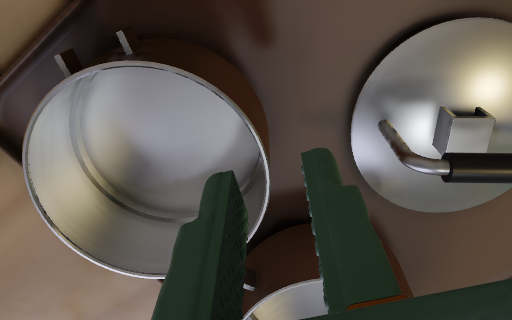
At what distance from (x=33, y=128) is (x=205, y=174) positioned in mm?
97

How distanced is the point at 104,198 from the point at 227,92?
0.117 metres

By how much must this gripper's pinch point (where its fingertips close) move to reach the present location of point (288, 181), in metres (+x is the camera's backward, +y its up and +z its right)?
(-0.099, -0.004, 0.013)

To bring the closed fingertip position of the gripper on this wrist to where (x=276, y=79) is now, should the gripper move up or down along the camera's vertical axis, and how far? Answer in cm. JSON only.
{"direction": "up", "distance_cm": 5.1}

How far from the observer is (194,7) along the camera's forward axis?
0.209 m

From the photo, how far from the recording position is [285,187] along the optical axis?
0.830ft

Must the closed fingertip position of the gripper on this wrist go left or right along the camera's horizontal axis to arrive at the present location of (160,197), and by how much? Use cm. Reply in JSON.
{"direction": "left", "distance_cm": 6.4}

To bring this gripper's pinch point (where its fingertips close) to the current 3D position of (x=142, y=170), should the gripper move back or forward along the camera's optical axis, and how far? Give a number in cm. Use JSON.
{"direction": "forward", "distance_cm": 9.6}

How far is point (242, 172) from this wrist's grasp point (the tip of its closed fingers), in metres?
0.096

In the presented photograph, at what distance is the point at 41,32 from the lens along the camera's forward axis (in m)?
0.219

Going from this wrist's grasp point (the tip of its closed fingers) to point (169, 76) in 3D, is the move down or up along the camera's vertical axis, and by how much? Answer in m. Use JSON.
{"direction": "up", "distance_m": 0.053}

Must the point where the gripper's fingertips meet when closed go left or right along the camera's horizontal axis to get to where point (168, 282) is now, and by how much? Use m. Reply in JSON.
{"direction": "left", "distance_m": 0.027}

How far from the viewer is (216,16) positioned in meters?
0.211

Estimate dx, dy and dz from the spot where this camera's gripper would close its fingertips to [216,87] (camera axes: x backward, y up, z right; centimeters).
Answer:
(-1.7, 3.8, -2.2)

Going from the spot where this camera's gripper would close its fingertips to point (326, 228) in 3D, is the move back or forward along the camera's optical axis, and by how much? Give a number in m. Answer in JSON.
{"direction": "back", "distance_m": 0.048}

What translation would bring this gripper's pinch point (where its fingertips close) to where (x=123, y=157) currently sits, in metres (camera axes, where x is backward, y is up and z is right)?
(-0.092, 0.010, -0.083)

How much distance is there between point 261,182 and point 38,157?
0.110 metres

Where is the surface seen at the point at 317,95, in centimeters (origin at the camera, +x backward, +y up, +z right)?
(-22.8, 3.5, 3.3)

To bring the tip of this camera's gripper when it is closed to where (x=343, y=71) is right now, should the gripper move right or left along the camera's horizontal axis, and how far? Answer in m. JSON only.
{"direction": "right", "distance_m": 0.039}

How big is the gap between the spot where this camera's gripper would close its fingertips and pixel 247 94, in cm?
6.2
